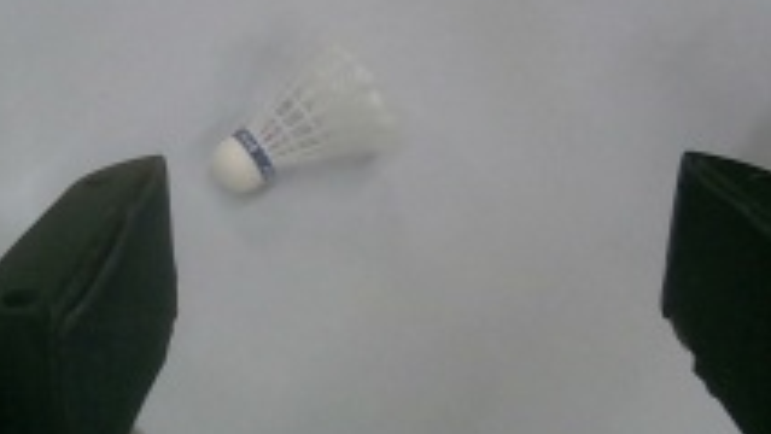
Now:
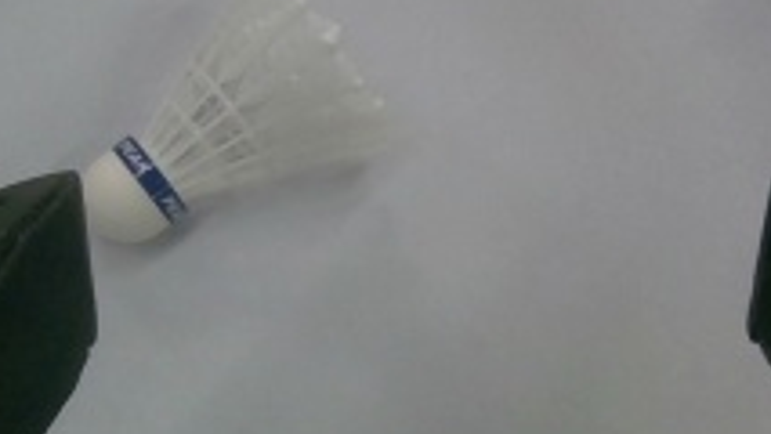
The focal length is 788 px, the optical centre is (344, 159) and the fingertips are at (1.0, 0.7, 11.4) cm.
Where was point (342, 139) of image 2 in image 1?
[369, 138]
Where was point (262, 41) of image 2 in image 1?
[328, 80]
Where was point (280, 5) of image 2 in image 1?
[339, 58]
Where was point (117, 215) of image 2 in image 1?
[237, 173]
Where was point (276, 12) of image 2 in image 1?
[337, 63]
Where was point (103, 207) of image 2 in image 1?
[228, 169]
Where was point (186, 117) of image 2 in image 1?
[279, 119]
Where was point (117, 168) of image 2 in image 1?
[237, 146]
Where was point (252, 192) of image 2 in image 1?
[307, 166]
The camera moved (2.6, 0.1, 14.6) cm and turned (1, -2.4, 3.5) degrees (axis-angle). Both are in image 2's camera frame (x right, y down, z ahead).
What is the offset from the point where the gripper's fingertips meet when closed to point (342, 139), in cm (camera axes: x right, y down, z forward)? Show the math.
In image 1: (369, 138)
Lens distortion: small
Corrected for the turn = (369, 138) rotated by (-1, 2.4, -3.5) degrees = (401, 149)
Shift in x = 401 - 342 = 59 px
Pixels from centre = 401 - 344 = 57 px
Depth = (focal length * move right - pixels from centre * move ahead) / shift = (788 * 2.6 - 57 * 14.6) / 59 = (2048.8 - 832.2) / 59 = 1216.6 / 59 = 20.6 cm
Right of the camera = (x - centre x) * depth / focal length = (342 - 344) * 20.6 / 788 = -0.1 cm
Down from the camera = (y - centre y) * depth / focal length = (139 - 159) * 20.6 / 788 = -0.5 cm
Offset = (right, down, depth) - fingertips = (-0.1, -0.5, 20.6) - (1.0, 0.7, 11.4) = (-1.1, -1.2, 9.2) cm
Between the fingers? no
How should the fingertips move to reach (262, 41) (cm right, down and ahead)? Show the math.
In image 1: (328, 80)
Lens distortion: small
Corrected for the turn = (328, 80) rotated by (-1, 2.4, -3.5) degrees = (357, 94)
Shift in x = 357 - 262 = 95 px
Pixels from centre = 357 - 344 = 13 px
Depth = (focal length * move right - pixels from centre * move ahead) / shift = (788 * 2.6 - 13 * 14.6) / 95 = (2048.8 - 189.8) / 95 = 1859 / 95 = 19.6 cm
Right of the camera = (x - centre x) * depth / focal length = (262 - 344) * 19.6 / 788 = -2.0 cm
Down from the camera = (y - centre y) * depth / focal length = (41 - 159) * 19.6 / 788 = -2.9 cm
Offset = (right, down, depth) - fingertips = (-2.0, -2.9, 19.6) - (1.0, 0.7, 11.4) = (-3.0, -3.6, 8.2) cm
Between the fingers? no
